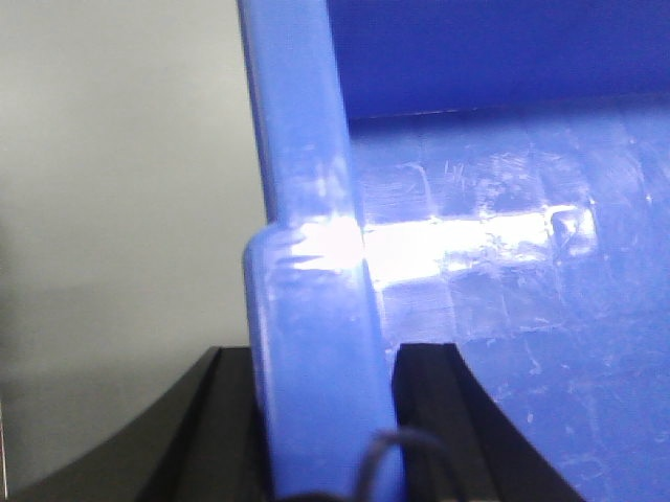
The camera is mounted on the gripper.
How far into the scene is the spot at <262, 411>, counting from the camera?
8.3 cm.
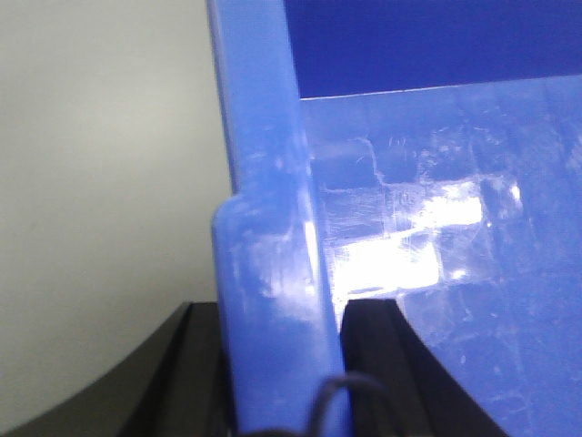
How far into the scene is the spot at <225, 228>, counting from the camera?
7.9 cm.
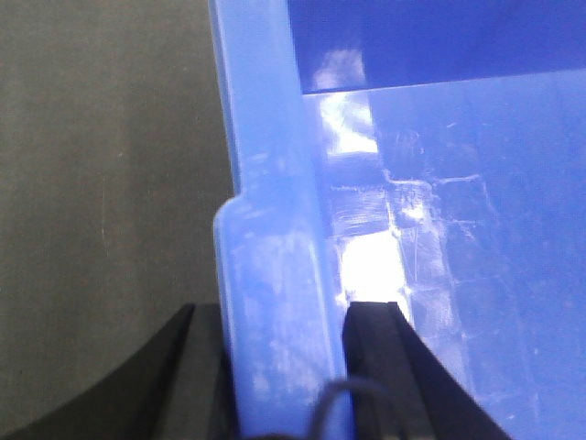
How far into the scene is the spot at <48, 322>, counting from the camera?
42.8 cm.
